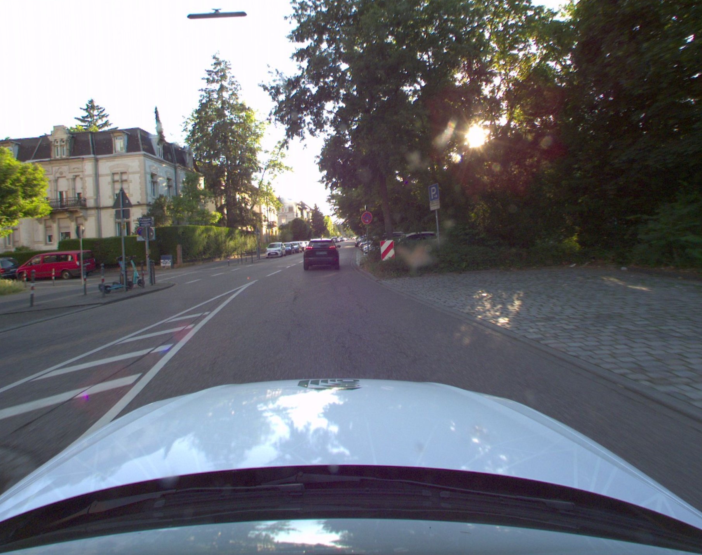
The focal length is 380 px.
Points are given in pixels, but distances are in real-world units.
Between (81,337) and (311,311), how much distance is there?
4247 millimetres

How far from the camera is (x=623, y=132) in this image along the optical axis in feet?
41.2

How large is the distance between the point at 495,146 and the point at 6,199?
18399mm

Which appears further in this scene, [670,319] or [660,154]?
[660,154]

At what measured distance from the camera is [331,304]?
9.03 m

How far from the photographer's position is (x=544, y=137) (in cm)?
1375

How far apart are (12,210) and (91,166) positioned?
22731 millimetres

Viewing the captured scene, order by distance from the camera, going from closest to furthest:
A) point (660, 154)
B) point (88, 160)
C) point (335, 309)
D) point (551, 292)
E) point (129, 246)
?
point (335, 309)
point (551, 292)
point (660, 154)
point (129, 246)
point (88, 160)

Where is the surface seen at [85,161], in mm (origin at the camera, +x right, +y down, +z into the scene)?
(-24935, -10601, 32553)

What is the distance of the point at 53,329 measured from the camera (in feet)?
24.1

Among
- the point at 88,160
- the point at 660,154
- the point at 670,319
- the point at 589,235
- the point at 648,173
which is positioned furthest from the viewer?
the point at 88,160

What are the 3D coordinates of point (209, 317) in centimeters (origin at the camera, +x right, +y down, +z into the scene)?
(-288, 78, 755)

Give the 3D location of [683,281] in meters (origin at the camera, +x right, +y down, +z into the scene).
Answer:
(7.83, 0.04, 9.63)

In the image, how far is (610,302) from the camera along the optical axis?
25.3 ft

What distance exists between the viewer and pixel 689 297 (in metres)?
7.77

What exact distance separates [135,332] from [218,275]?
1259 centimetres

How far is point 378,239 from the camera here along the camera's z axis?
1657 centimetres

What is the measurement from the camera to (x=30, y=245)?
110 feet

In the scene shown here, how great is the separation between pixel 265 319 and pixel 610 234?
1335 centimetres

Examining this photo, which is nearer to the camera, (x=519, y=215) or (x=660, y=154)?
(x=660, y=154)

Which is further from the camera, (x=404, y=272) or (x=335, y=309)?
(x=404, y=272)

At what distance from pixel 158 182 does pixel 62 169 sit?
8.45 m

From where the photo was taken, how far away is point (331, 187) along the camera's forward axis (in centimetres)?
1603
